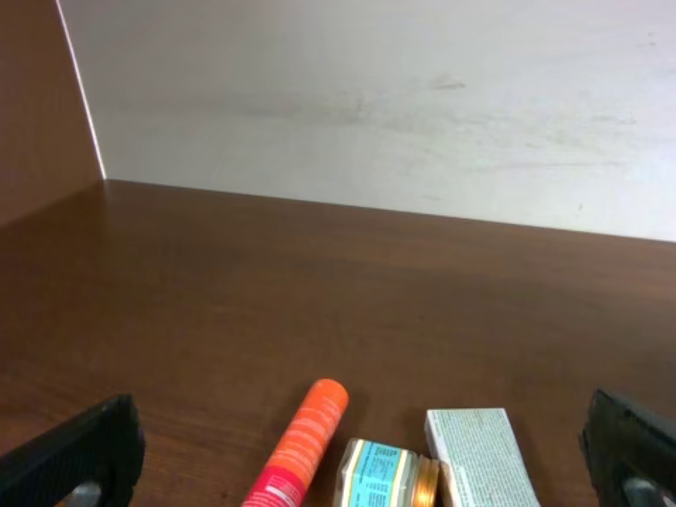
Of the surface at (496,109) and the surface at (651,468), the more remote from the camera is the surface at (496,109).
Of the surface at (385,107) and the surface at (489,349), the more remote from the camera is the surface at (385,107).
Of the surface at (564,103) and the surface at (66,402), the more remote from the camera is the surface at (564,103).
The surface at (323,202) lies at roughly 66 cm from the camera.
